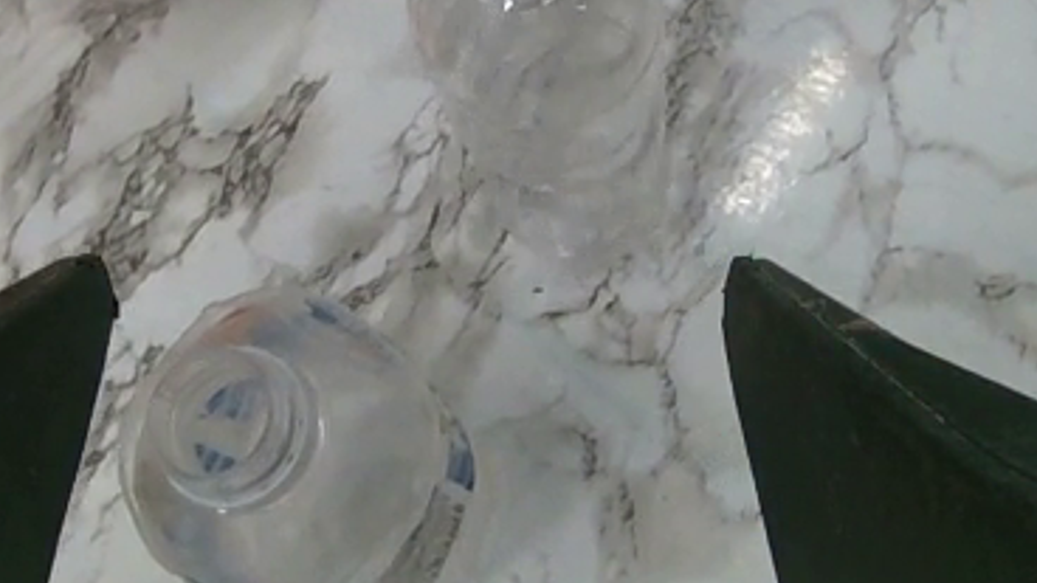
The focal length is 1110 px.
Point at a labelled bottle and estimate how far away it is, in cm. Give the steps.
Position in the image: (297, 468)
Edge pixels: (187, 578), (404, 361)
Span in pixels = sqrt((404 - 187)^2 + (578 - 361)^2) = 307 px
Actual span ≈ 6.3 cm
Distance from the camera = focal length * actual span / span in pixels = 1110 * 6.3 / 307 = 22.8 cm
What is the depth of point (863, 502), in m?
0.10
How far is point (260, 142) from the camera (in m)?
0.44
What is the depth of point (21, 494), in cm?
12.1
